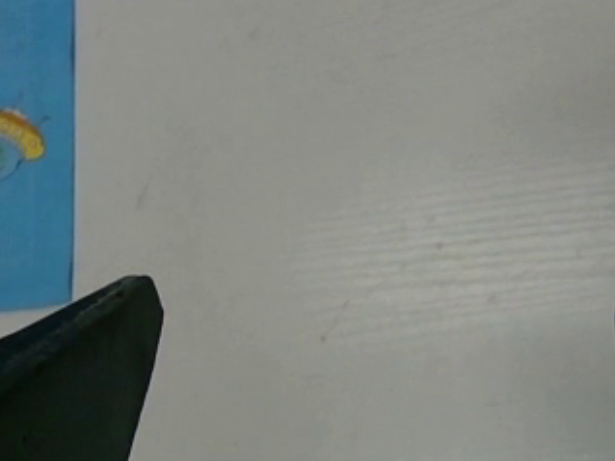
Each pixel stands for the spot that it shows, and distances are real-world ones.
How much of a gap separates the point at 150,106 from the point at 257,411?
0.15 meters

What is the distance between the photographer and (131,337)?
14.1 cm

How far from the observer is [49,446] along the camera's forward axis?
4.31 inches

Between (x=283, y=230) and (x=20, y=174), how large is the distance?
0.550 feet

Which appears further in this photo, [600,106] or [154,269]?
[154,269]

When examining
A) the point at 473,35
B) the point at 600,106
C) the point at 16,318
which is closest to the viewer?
the point at 600,106

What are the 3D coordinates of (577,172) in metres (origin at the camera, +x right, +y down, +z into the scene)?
(0.099, -0.021, 0.272)

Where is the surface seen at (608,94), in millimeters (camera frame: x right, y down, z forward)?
(110, -50, 268)

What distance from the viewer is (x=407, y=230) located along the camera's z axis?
30.5 centimetres

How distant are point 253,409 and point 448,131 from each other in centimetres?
14.4

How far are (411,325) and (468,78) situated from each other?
0.328 feet

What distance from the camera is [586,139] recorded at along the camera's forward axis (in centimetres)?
27.1

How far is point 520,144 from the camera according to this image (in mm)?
284

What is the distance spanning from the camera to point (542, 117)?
0.918ft

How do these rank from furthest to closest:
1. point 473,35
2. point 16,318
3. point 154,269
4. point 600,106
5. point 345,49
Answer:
point 16,318 > point 154,269 > point 345,49 > point 473,35 > point 600,106

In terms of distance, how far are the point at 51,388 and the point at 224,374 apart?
23.9 centimetres

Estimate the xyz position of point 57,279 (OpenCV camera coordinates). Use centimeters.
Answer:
(-12.5, 2.4, 40.1)

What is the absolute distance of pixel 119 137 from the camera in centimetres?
38.7

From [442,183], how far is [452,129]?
2.2 cm

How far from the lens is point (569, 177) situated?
0.27 meters

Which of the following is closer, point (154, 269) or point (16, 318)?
point (154, 269)

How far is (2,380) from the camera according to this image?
98mm

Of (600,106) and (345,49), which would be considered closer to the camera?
(600,106)
